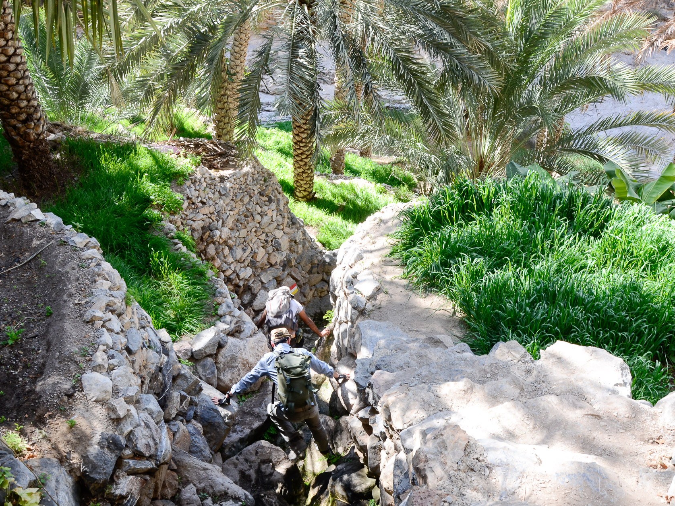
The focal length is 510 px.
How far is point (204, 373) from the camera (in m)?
5.145
